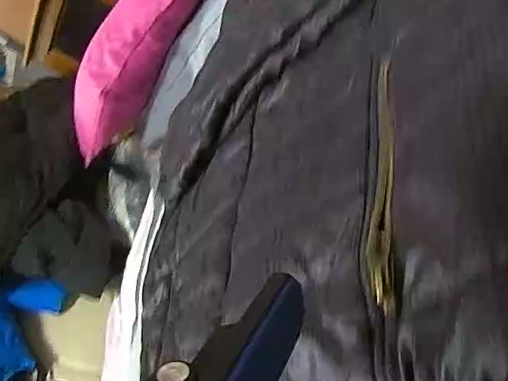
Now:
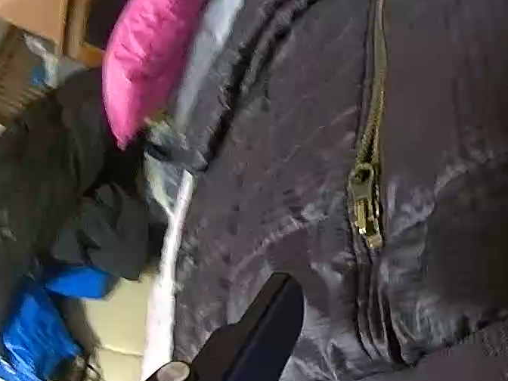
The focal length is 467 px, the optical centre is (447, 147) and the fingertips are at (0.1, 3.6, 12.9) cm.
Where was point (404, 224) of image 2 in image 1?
[424, 295]
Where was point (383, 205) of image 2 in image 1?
[400, 275]
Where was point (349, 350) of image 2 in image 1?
out of view
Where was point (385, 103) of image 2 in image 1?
[394, 176]
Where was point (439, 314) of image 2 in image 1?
[461, 373]
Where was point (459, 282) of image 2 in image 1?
[481, 349]
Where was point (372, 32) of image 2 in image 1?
[375, 101]
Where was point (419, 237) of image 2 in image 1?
[440, 311]
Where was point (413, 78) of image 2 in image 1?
[424, 158]
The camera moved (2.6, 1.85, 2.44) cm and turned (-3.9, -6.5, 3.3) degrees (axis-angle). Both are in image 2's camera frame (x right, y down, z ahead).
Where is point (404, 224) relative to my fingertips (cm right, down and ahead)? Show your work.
Same point in image 1: (424, 295)
Lens distortion: small
With the camera's turn undone = (424, 295) rotated by (3.9, 6.5, -3.3) degrees = (484, 260)
Shift in x = 484 − 404 = 80 px
Pixels from centre = 484 − 447 = 37 px
Depth = (focal length × move right − pixels from centre × move ahead) ÷ shift = (467 × 2.6 − 37 × 2.44) ÷ 80 = (1214.2 − 90.28) ÷ 80 = 1123.92 ÷ 80 = 14.0 cm
Right of the camera = (x − centre x) × depth ÷ focal length = (404 − 447) × 14.0 ÷ 467 = -1.3 cm
Down from the camera = (y − centre y) × depth ÷ focal length = (224 − 147) × 14.0 ÷ 467 = 2.3 cm
Offset = (right, down, depth) − fingertips = (-1.3, 2.3, 14.0) − (0.1, 3.6, 12.9) = (-1.4, -1.3, 1.1) cm
Between the fingers? maybe
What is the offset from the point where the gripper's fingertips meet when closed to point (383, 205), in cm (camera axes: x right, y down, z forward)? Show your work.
Same point in image 1: (400, 275)
Lens distortion: small
With the camera's turn undone = (400, 275) rotated by (3.9, 6.5, -3.3) degrees = (460, 242)
Shift in x = 460 − 383 = 77 px
Pixels from centre = 460 − 447 = 13 px
Depth = (focal length × move right − pixels from centre × move ahead) ÷ shift = (467 × 2.6 − 13 × 2.44) ÷ 77 = (1214.2 − 31.72) ÷ 77 = 1182.48 ÷ 77 = 15.4 cm
Right of the camera = (x − centre x) × depth ÷ focal length = (383 − 447) × 15.4 ÷ 467 = -2.1 cm
Down from the camera = (y − centre y) × depth ÷ focal length = (205 − 147) × 15.4 ÷ 467 = 1.9 cm
Offset = (right, down, depth) − fingertips = (-2.1, 1.9, 15.4) − (0.1, 3.6, 12.9) = (-2.2, -1.7, 2.5) cm
Between the fingers? no
